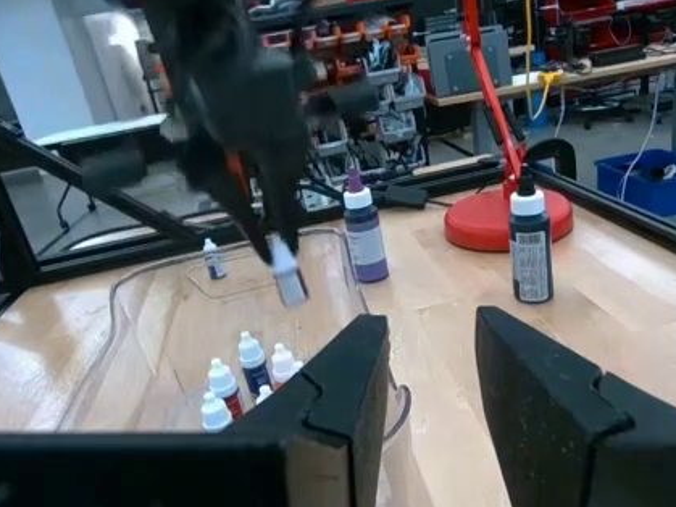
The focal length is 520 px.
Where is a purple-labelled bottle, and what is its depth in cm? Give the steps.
Position in the image: (358, 209)
Opposite edges: (353, 168), (372, 281)
Span in the image = √((372 - 353)² + (281 - 168)²) = 115 px
True span ≈ 11.9 cm
Depth = focal length × true span / span in the image = 520 × 11.9 / 115 = 53.8 cm
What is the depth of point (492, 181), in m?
0.80
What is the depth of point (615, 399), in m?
0.07
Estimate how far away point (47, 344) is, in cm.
54.8
